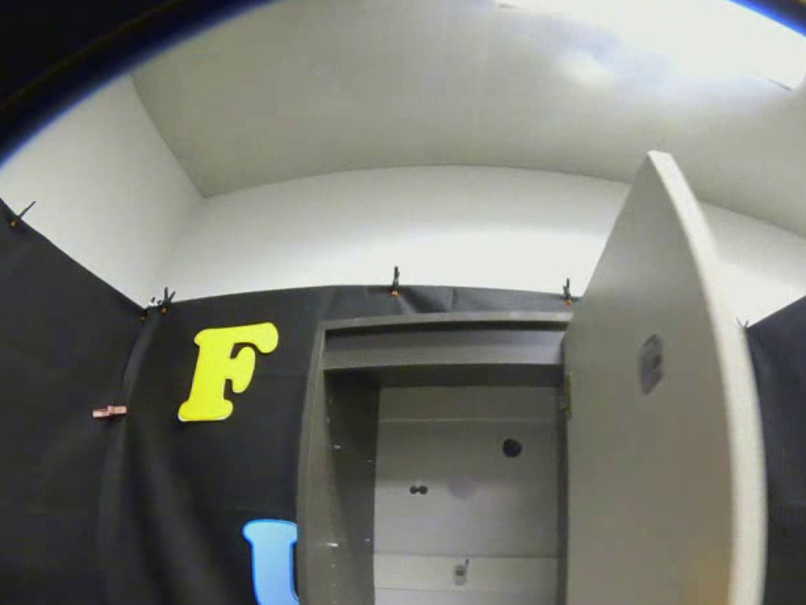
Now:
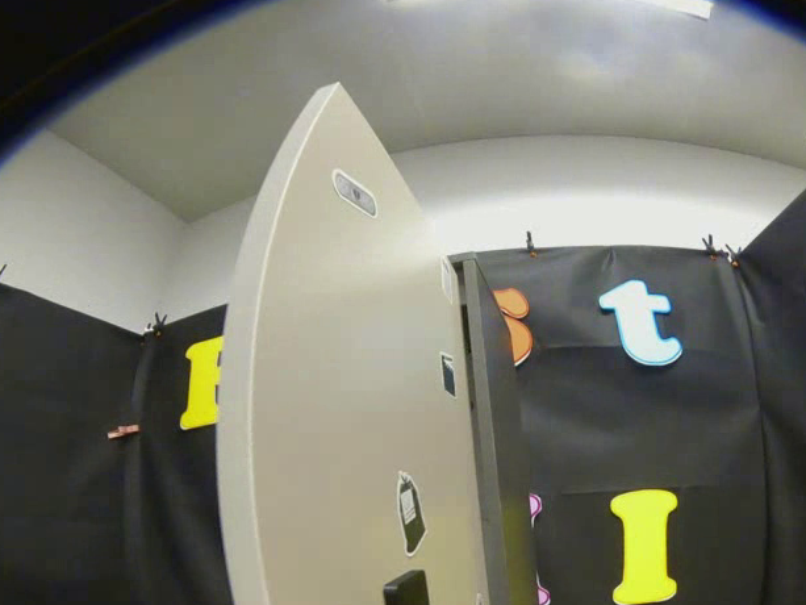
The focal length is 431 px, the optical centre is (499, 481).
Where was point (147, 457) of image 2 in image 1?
[133, 443]
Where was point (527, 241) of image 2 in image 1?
[565, 288]
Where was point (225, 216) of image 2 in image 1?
[247, 199]
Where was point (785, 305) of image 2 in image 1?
[785, 383]
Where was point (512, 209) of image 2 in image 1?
[550, 248]
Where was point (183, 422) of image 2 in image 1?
[182, 413]
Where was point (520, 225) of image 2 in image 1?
[560, 272]
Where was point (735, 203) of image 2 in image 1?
[756, 275]
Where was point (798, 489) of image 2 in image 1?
[771, 544]
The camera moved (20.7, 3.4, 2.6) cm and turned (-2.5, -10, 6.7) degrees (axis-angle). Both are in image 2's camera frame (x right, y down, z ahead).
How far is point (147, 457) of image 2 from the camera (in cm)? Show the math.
Match in image 1: (133, 443)
Lens distortion: too large to triangulate
Depth by eye ≈ 91.8 cm
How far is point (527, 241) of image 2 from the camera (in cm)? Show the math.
Match in image 1: (565, 288)
Lens distortion: too large to triangulate
Depth by eye ≈ 97.0 cm
